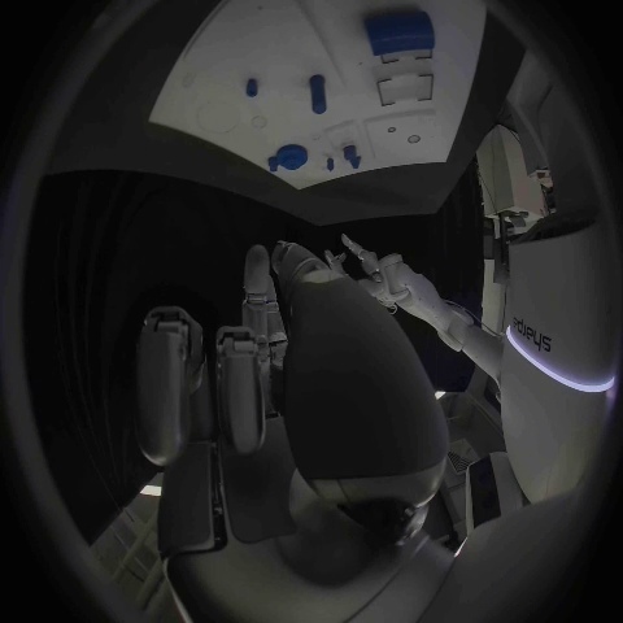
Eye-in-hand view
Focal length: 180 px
Q: Farther one, the point at (413, 131) or the point at (441, 383)?
A. the point at (413, 131)
B. the point at (441, 383)
A: B.
Q: Say which is more distant from the camera: the point at (404, 168) or the point at (462, 279).
A. the point at (462, 279)
B. the point at (404, 168)
A: A.
Q: Please report the distance between the lens and the point at (310, 204).
A. 32 cm
B. 104 cm
C. 58 cm
A: C.
Q: Of the point at (447, 229) and the point at (347, 162), which has the smaller depth?
A. the point at (447, 229)
B. the point at (347, 162)
A: B.
Q: How far does the point at (310, 204) sit from the point at (347, 162)?
A. 44 cm
B. 27 cm
A: B.
